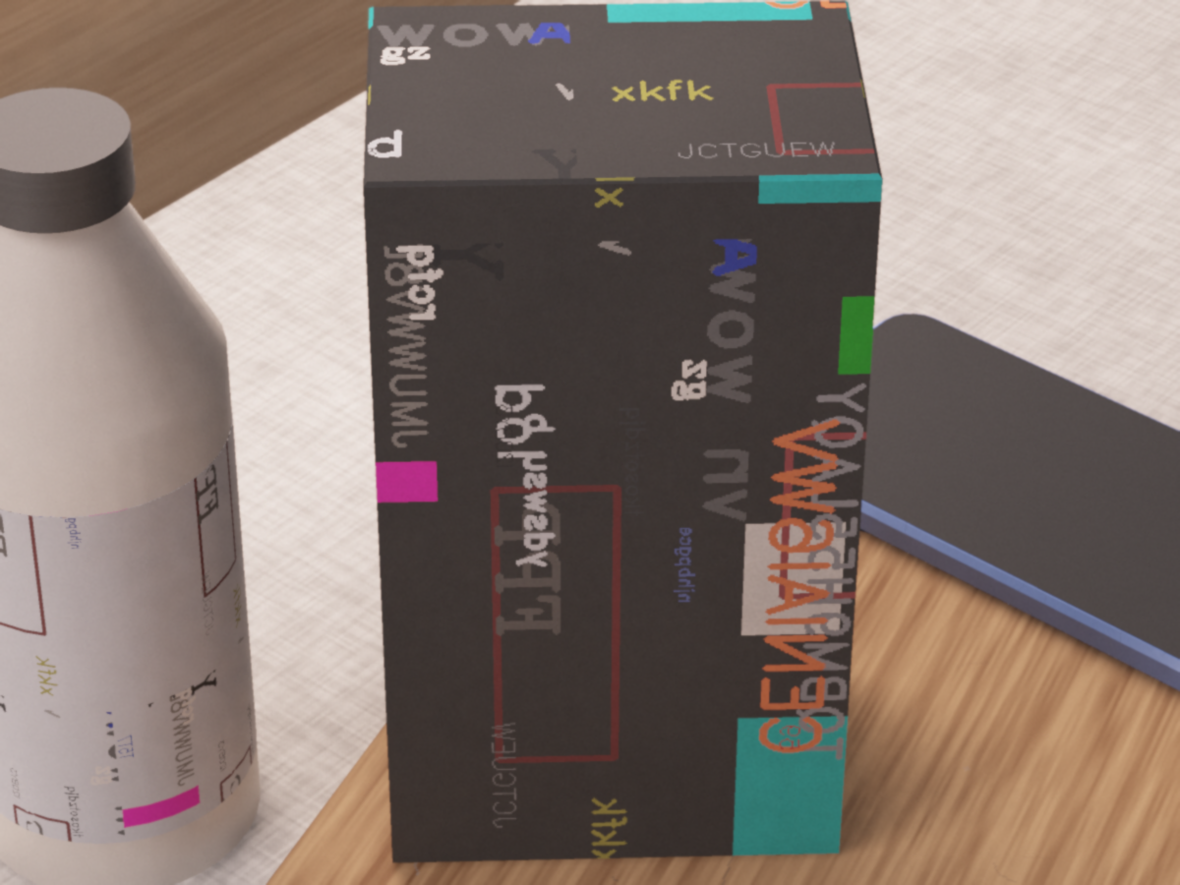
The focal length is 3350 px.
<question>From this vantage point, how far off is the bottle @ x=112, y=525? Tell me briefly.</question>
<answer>The depth is 63.6 cm.</answer>
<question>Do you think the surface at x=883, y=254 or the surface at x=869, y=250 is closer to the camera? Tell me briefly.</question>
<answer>The surface at x=869, y=250 is in front.</answer>
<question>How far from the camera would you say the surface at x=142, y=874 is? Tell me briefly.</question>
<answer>Depth: 69.0 cm.</answer>
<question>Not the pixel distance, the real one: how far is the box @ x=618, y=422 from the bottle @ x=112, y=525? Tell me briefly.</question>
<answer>That's roughly 9.8 cm.</answer>
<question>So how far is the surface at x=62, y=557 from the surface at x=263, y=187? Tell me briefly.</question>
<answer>The distance is about 28.8 cm.</answer>
